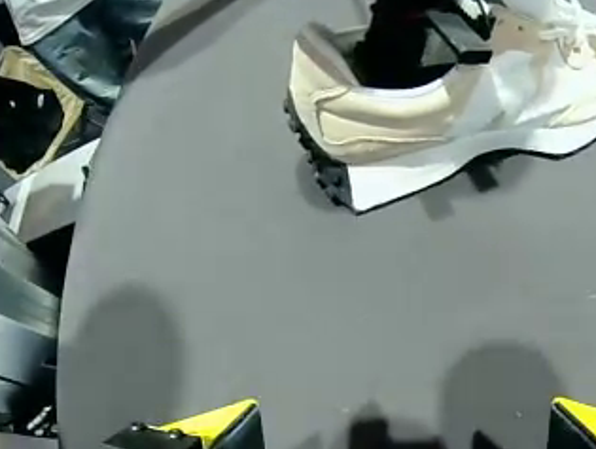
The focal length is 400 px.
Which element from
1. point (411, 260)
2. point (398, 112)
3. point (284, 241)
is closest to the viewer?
point (398, 112)

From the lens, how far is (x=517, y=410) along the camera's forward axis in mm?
178

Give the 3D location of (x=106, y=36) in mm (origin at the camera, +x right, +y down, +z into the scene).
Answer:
(-578, -529, 969)

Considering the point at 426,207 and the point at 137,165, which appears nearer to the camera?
the point at 426,207

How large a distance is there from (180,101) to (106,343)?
24.7cm

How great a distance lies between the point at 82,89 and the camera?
0.995 metres

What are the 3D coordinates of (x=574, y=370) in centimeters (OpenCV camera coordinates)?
(15.2, 8.2, 17.6)

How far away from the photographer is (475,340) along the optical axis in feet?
0.673

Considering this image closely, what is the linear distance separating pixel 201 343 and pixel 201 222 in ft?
0.310

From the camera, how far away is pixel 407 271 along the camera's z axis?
239mm

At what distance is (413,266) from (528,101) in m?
0.129

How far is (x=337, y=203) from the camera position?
10.92 inches

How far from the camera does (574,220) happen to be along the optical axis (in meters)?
0.218

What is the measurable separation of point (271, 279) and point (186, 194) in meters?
0.118

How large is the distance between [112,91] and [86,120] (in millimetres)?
488

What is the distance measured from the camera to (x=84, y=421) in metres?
0.261

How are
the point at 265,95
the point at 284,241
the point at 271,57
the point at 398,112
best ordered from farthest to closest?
the point at 271,57 > the point at 265,95 > the point at 284,241 > the point at 398,112

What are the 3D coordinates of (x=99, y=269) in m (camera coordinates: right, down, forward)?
(-0.179, 0.034, 0.325)

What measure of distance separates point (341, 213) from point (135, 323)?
0.580 ft

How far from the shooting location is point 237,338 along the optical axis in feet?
0.830

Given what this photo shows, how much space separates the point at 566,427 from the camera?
7.3cm

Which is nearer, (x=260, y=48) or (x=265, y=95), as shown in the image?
(x=265, y=95)

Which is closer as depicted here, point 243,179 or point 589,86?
point 589,86
